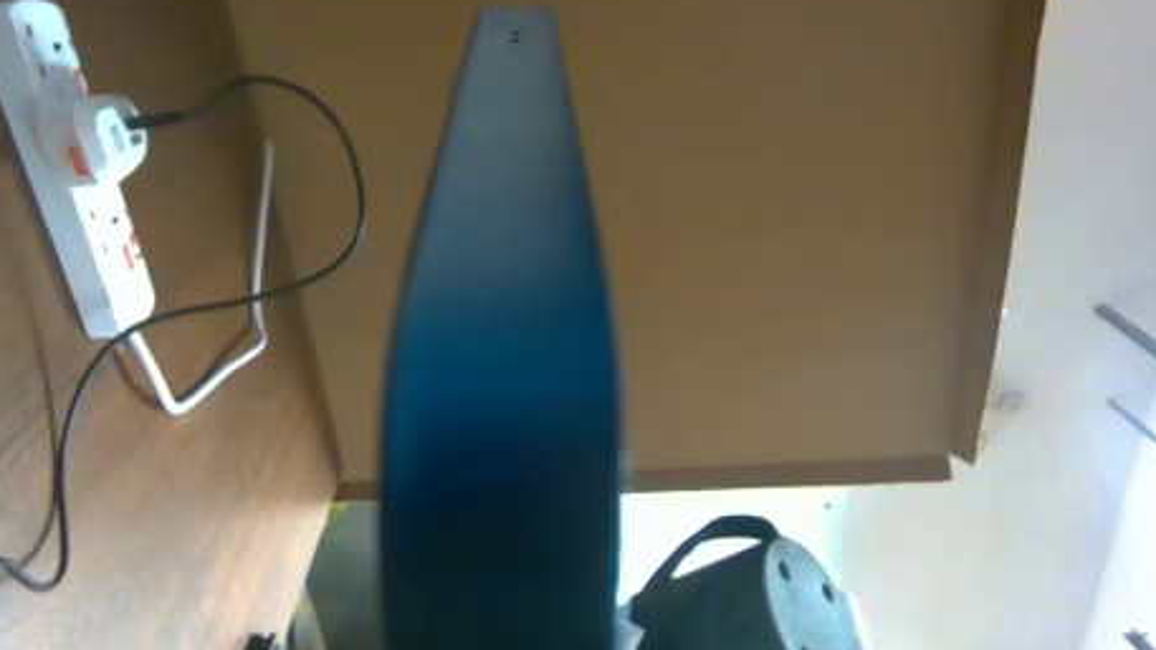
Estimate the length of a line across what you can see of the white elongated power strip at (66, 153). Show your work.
Physical size: about 20.2 cm
Endpoints: (10, 0), (129, 325)
Size in pixels = sqrt((129 - 10)^2 + (325 - 0)^2) = 346 px
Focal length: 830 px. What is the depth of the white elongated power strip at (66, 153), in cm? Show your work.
Depth = focal length * physical size / size in pixels = 830 * 20.2 / 346 = 48.5 cm
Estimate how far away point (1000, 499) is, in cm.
298.8
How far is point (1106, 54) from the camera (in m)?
2.286
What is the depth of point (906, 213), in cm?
87.4
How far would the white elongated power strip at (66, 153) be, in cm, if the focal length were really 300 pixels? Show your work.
Depth = focal length * physical size / size in pixels = 300 * 20.2 / 346 = 17.5 cm
